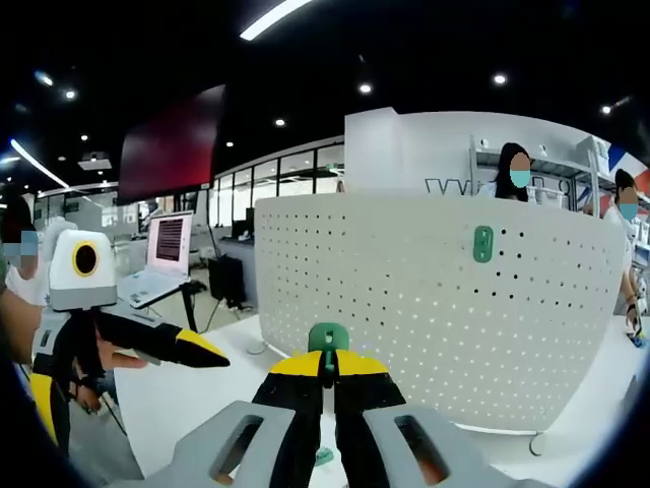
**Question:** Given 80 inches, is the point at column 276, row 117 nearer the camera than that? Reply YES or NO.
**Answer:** NO

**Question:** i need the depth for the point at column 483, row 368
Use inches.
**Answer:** Approx. 8.4 inches

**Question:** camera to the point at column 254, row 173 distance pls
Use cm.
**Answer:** Approx. 496.1 centimeters

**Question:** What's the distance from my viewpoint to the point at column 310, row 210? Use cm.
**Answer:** Approx. 36.8 centimeters

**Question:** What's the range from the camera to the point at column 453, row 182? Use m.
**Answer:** Approx. 2.151 meters

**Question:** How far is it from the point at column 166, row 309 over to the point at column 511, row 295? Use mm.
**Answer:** Approx. 2864 millimeters

